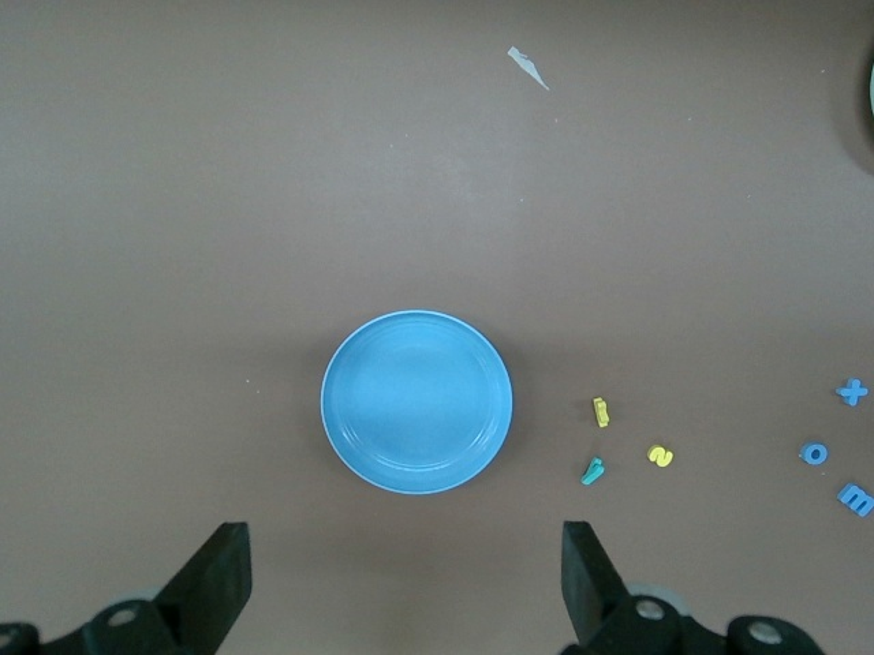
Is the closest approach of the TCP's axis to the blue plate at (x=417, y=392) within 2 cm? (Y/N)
N.
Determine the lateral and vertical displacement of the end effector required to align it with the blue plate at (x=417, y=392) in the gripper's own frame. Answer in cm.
left: 1.6 and down: 3.6
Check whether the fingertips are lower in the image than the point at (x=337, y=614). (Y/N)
N.
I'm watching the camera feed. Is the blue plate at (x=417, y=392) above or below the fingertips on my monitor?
Above.
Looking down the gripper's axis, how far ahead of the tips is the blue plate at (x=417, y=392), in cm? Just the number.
40.2
